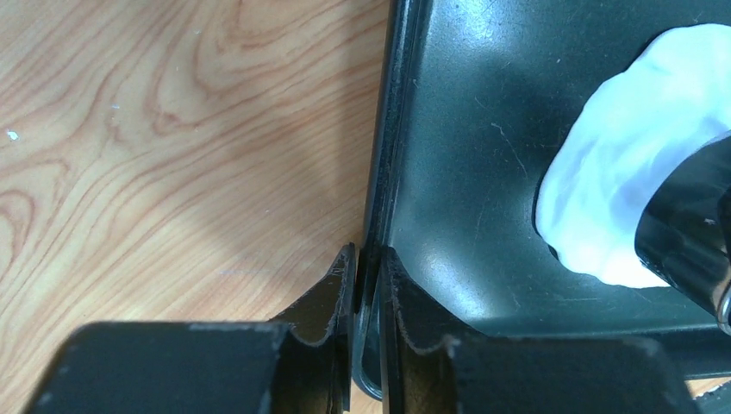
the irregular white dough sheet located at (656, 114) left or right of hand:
Right.
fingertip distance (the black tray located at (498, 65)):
8.4 cm.
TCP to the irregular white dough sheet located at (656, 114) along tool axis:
3.9 cm.
